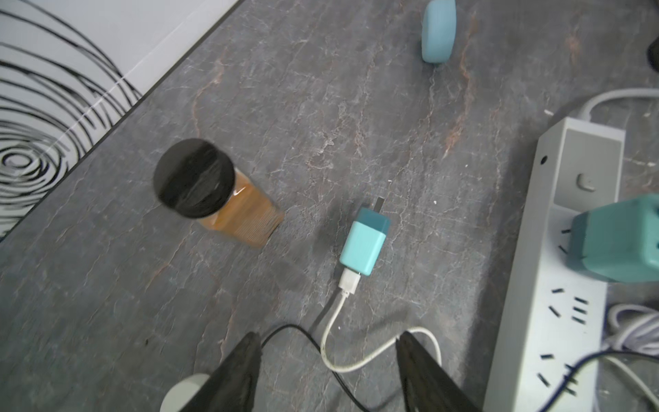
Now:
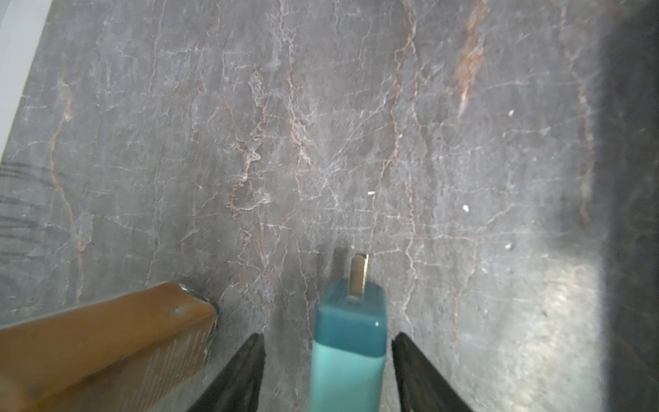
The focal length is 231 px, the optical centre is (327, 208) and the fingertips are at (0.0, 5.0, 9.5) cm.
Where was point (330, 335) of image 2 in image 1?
[363, 220]
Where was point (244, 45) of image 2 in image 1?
[341, 86]
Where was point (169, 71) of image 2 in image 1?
[293, 82]
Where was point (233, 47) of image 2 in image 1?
[335, 84]
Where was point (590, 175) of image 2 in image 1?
[494, 204]
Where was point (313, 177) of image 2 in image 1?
[361, 163]
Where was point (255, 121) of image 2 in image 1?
[336, 125]
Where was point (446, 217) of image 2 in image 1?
[424, 204]
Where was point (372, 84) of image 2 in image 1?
[404, 130]
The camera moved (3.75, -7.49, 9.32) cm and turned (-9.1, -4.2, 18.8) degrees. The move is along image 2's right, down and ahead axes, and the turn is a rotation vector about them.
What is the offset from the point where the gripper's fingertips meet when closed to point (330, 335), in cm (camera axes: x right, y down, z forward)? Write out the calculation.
Match in image 1: (363, 220)
Lens distortion: small
Without the rotation = (363, 220) rotated by (9.1, 4.2, -18.8) degrees = (377, 168)
Parallax in y = 168 - 335 = -167 px
Pixels from centre = 168 - 208 = -40 px
Depth = (focal length * move down - pixels from centre * move ahead) / parallax = (231 * (-7.49) - (-40) * 9.32) / (-167) = (-1730.19 - (-372.8)) / (-167) = -1357.39 / (-167) = 8.1 cm
Right of the camera: about 0.1 cm
Down from the camera: about 4.2 cm
From the fingertips = (right, down, depth) - fingertips = (0.1, 4.2, 8.1) - (0.0, 5.0, 9.5) = (0.1, -0.8, -1.4) cm
Would closing now pinch that exact spot? maybe
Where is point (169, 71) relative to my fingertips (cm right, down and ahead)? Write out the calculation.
Match in image 1: (293, 82)
Lens distortion: small
Without the rotation = (293, 82) rotated by (9.1, 4.2, -18.8) degrees = (259, 50)
Parallax in x = 259 - 169 = 90 px
Pixels from centre = 259 - 327 = -68 px
Depth = (focal length * move right - pixels from centre * move ahead) / parallax = (231 * 3.75 - (-68) * 9.32) / 90 = (866.25 - (-633.76)) / 90 = 1500.01 / 90 = 16.7 cm
Right of the camera: about -11.4 cm
Down from the camera: about -9.3 cm
From the fingertips = (right, down, depth) - fingertips = (-11.4, -9.3, 16.7) - (0.0, 5.0, 9.5) = (-11.4, -14.3, 7.2) cm
Would closing now pinch that exact spot? no
